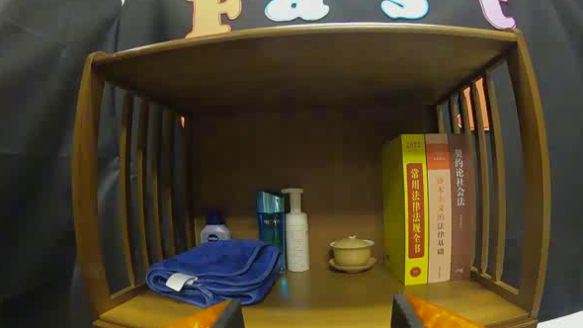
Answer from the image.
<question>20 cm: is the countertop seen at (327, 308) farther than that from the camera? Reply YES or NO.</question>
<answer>YES</answer>
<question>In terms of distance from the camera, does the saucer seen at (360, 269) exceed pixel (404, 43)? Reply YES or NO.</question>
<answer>YES</answer>
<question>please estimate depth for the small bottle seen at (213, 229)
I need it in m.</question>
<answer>0.612 m</answer>
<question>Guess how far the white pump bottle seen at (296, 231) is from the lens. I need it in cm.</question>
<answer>59.3 cm</answer>
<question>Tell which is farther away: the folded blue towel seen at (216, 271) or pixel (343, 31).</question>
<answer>the folded blue towel seen at (216, 271)</answer>
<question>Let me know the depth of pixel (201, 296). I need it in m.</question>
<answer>0.395 m</answer>
